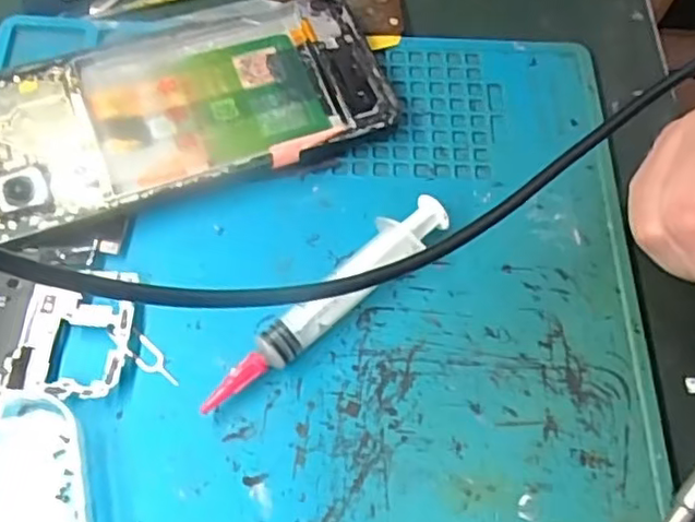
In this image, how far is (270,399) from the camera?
0.225m

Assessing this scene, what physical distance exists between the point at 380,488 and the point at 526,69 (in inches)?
7.16

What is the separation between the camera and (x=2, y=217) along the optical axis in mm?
232

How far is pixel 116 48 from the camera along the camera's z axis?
0.888 feet

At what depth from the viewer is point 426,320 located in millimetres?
240

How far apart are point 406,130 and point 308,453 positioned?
13.1cm

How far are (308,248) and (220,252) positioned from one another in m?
0.032

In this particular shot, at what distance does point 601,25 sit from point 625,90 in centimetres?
3.8

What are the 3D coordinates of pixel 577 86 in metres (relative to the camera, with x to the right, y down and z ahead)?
(0.095, -0.072, 0.284)

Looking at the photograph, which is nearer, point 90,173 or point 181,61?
point 90,173

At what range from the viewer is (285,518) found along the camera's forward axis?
0.687ft

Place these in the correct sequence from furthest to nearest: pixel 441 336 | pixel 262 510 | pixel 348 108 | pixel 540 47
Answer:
pixel 540 47 > pixel 348 108 > pixel 441 336 > pixel 262 510

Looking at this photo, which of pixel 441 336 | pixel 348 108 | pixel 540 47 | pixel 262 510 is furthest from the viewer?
pixel 540 47

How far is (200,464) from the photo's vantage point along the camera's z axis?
0.214 m

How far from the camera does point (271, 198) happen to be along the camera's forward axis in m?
0.256

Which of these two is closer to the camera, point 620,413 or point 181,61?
point 620,413

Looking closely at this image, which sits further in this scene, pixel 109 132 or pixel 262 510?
pixel 109 132

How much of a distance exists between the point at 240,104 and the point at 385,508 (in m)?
0.157

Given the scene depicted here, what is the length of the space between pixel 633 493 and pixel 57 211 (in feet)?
0.700

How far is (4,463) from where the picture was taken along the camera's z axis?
0.674 feet

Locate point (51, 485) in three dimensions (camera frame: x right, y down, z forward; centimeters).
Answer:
(-8.9, 6.8, 20.4)

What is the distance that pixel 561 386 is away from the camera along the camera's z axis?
232 millimetres

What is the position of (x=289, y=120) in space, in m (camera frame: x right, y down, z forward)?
(-0.022, -0.054, 0.261)
